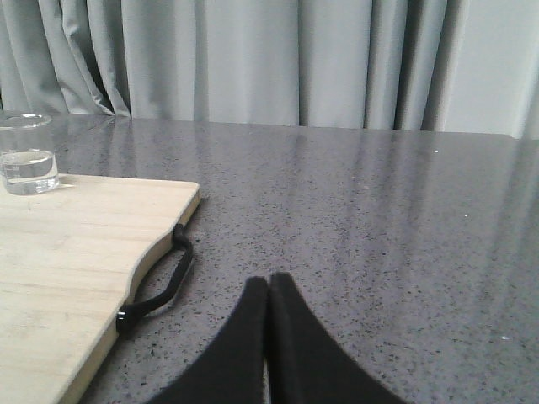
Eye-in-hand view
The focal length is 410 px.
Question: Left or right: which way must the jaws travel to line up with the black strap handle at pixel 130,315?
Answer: Left.

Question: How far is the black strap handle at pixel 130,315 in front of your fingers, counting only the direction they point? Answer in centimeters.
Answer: ~9.3 cm.

